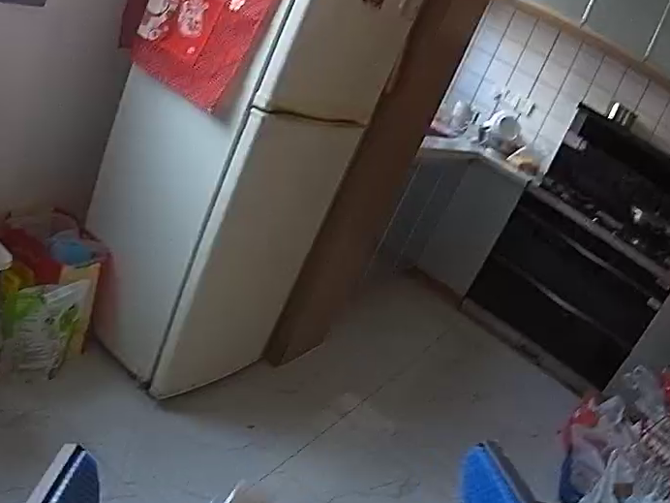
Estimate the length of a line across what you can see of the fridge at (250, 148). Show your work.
True span ≈ 64.5 cm
Edges: (124, 90), (337, 188)
Apparent span = sqrt((337 - 124)^2 + (188 - 90)^2) = 234 px
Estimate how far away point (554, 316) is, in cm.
284.3
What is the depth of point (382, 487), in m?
1.721
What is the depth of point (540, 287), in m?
2.857
